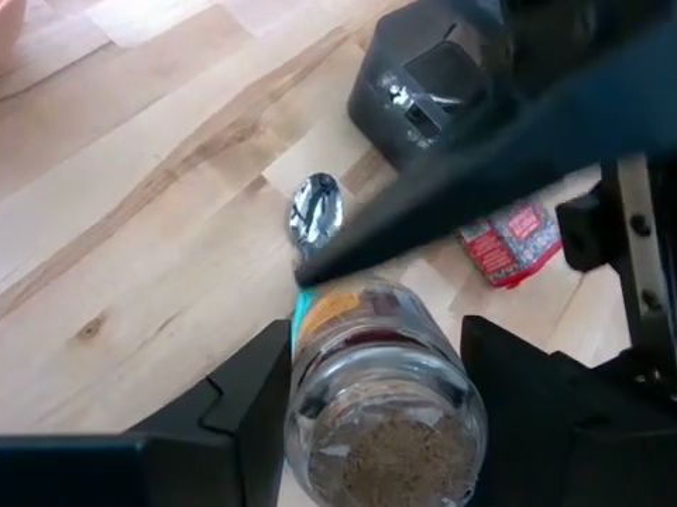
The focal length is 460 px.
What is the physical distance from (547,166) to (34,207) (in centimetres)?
29.0

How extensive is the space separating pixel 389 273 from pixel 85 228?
0.685ft

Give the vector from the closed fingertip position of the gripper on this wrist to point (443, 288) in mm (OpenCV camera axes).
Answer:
(74, 7, 253)

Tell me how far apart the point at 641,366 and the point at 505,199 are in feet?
0.263

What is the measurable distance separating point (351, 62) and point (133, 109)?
0.196m

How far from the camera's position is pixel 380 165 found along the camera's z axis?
0.382 meters

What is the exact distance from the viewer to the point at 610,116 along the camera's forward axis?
7.8 cm

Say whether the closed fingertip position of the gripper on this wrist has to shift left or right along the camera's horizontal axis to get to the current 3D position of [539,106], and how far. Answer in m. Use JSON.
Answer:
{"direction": "right", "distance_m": 0.026}

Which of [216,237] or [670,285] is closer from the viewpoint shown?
[670,285]

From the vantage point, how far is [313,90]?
38.4 cm

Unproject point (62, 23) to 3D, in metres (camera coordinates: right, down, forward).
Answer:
(-0.196, -0.163, 0.319)

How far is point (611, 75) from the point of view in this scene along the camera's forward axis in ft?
0.247

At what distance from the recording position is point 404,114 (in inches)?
13.84

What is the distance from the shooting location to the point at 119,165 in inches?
11.78

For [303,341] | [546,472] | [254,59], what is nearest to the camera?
[546,472]

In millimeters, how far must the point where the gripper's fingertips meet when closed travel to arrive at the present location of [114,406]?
205

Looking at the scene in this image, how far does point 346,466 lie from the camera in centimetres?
7.6

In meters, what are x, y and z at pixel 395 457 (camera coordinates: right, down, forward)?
(0.009, 0.034, 0.076)

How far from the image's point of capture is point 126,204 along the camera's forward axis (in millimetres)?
292

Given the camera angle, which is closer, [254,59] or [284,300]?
[284,300]

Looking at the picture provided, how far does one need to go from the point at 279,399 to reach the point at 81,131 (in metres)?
0.285

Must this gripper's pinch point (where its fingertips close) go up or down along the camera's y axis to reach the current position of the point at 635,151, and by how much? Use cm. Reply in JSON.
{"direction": "up", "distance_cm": 3.8}

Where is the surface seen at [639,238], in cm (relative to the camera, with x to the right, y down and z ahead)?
(7.2, -0.4, 11.0)

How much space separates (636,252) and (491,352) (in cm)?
5.5

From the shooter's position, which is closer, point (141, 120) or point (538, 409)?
point (538, 409)

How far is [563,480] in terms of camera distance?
6.3cm

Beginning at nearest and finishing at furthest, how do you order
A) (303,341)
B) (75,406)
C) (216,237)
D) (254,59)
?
(303,341)
(75,406)
(216,237)
(254,59)
